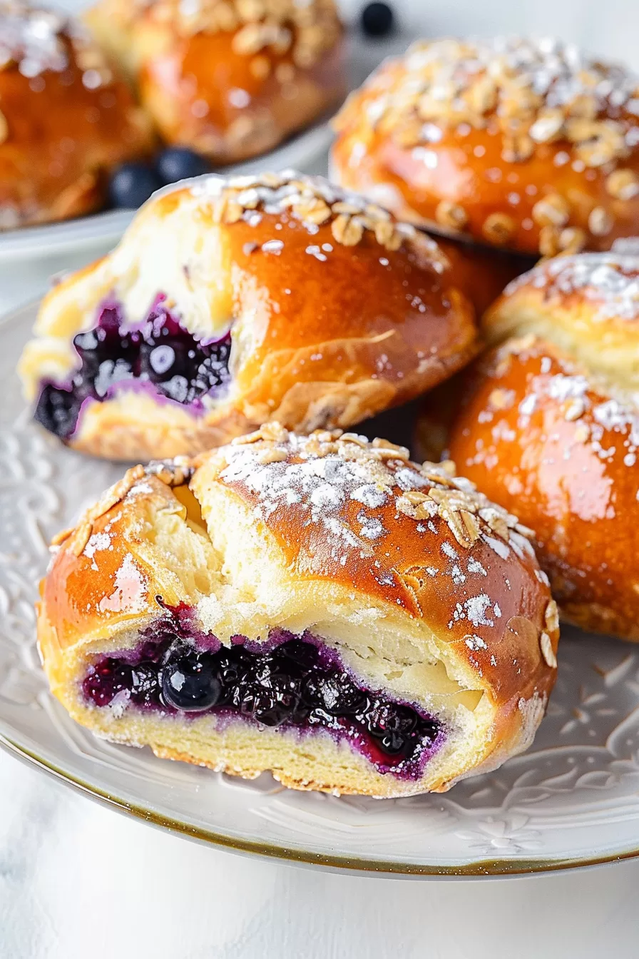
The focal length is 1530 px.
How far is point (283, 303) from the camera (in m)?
0.34
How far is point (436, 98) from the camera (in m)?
0.40
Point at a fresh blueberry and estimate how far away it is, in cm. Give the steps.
Location: (190, 683)
Edges: (162, 678), (220, 690)
Size in pixels = sqrt((220 - 162)^2 + (690 - 678)^2) = 59 px
Physical size ≈ 1.2 cm
Distance from the camera = focal length * physical size / size in pixels = 1530 * 1.2 / 59 = 31.1 cm
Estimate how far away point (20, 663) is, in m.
0.33
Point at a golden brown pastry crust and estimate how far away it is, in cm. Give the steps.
Location: (322, 581)
Edges: (53, 558), (555, 631)
Size in pixels = sqrt((555 - 53)^2 + (631 - 558)^2) = 507 px
Physical size ≈ 10.1 cm
Distance from the camera = focal length * physical size / size in pixels = 1530 * 10.1 / 507 = 30.5 cm
